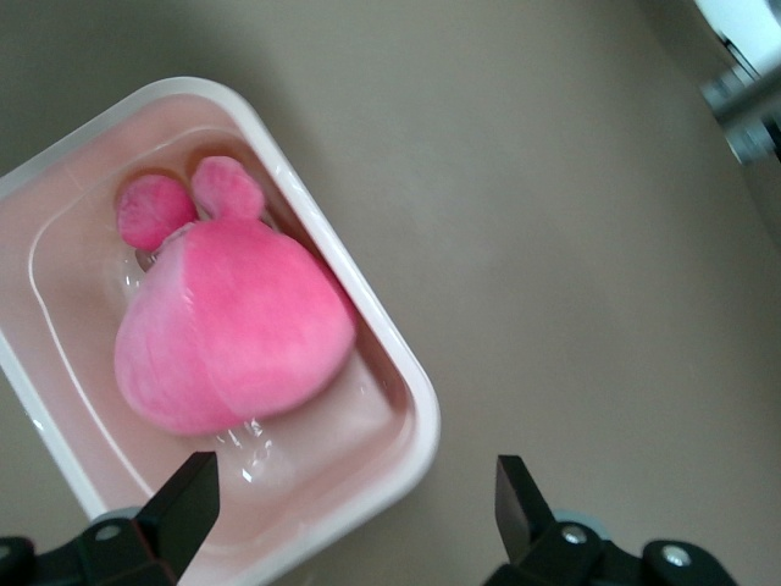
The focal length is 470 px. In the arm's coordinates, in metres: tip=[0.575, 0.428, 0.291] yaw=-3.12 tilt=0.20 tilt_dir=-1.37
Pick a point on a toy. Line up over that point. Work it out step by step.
Toy: at (201, 369)
Spot straight below the gripper: (391, 382)
Gap right in the image ≈ -0.114 m
Gap up in the image ≈ 0.026 m
Image right, in the arm's axes = (cos(yaw), sin(yaw)) = (cos(-3.12), sin(-3.12)) = (-1.000, -0.022)
Image up, in the arm's axes = (-sin(yaw), cos(yaw)) = (0.022, -1.000)
Move = gap right · image right + gap up · image up = -0.114 · (-1.000, -0.022) + 0.026 · (0.022, -1.000) = (0.115, -0.023) m
Target = tip + move = (0.575, 0.428) + (0.115, -0.023) = (0.690, 0.405) m
Length of the move = √(0.115² + (-0.023)²) = 0.117 m
Lined up before moving (within 0.02 m)? 0.117 ≥ 0.02, so no
